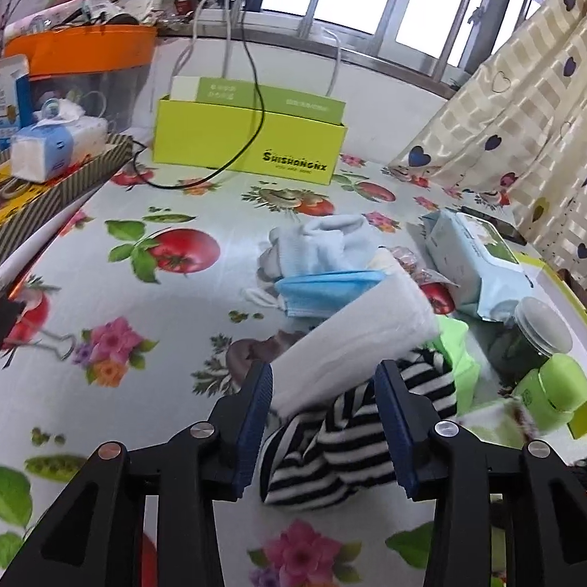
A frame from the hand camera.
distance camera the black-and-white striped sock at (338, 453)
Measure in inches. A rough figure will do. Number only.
5
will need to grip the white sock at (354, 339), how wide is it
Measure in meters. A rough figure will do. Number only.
0.04
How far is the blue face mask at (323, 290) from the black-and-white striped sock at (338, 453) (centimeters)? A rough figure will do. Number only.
12
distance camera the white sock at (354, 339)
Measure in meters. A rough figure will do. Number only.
0.15
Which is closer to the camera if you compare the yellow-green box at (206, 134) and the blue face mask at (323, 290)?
blue face mask
